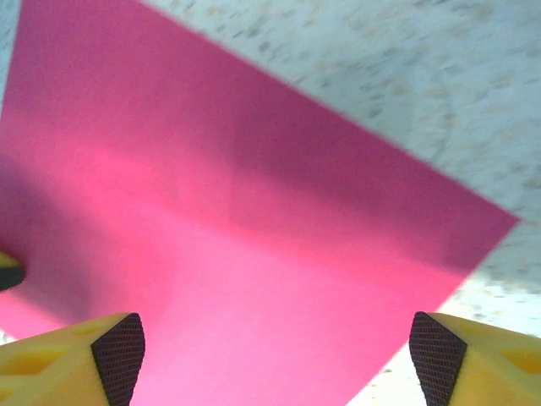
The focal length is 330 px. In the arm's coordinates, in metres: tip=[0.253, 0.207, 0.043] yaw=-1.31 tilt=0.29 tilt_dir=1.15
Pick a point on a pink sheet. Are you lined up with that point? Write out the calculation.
Pink sheet: pixel (179, 190)
Where the gripper would land: (297, 271)
Error right in the picture ≈ -0.047 m
Error up in the picture ≈ 0.029 m
Picture right, in the arm's axes = (cos(yaw), sin(yaw)) = (cos(-1.31), sin(-1.31)) = (0.258, -0.966)
Picture up, in the arm's axes = (-sin(yaw), cos(yaw)) = (0.966, 0.258)
Move = error right × picture right + error up × picture up = -0.047 × (0.258, -0.966) + 0.029 × (0.966, 0.258) = (0.016, 0.053) m
Goal = tip + move = (0.253, 0.207) + (0.016, 0.053) = (0.269, 0.260) m
Length of the move = √(0.016² + 0.053²) = 0.055 m
Lined up (within 0.02 m)? 0.055 ≥ 0.02, so no
